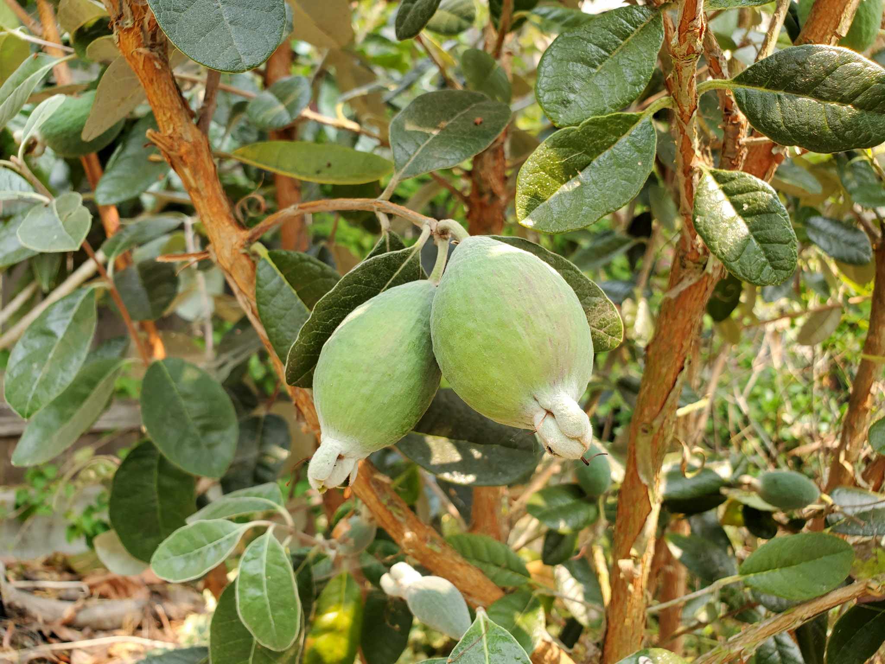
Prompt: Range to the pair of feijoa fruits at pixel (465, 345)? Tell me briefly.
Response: About 239mm from the camera.

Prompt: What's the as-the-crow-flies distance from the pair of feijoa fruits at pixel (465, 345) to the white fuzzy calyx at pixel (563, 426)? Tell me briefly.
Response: About 30mm, straight-line.

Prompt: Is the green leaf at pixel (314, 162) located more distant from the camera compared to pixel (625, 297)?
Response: No

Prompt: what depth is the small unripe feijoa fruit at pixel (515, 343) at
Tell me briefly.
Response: The small unripe feijoa fruit at pixel (515, 343) sits about 235mm away.

